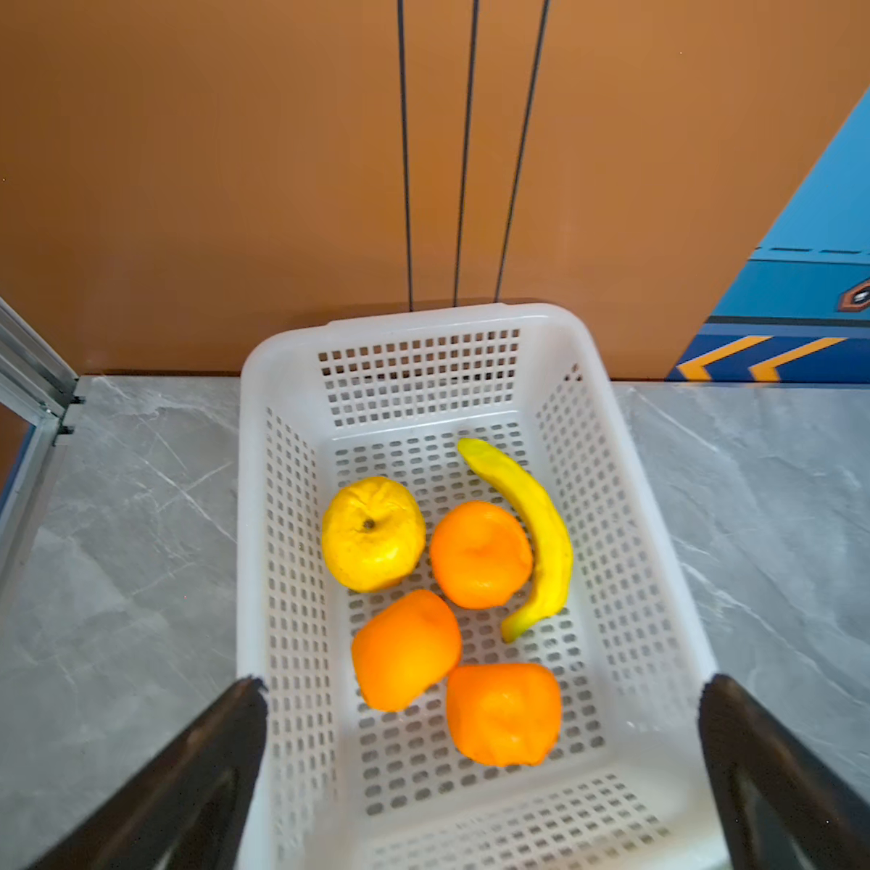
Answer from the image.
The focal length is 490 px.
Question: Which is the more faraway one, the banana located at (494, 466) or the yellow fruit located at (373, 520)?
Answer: banana

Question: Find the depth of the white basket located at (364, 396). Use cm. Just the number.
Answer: 41.4

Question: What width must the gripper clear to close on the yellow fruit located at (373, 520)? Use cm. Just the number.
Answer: 7.0

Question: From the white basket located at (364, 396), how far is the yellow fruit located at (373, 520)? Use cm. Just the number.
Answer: 11.3

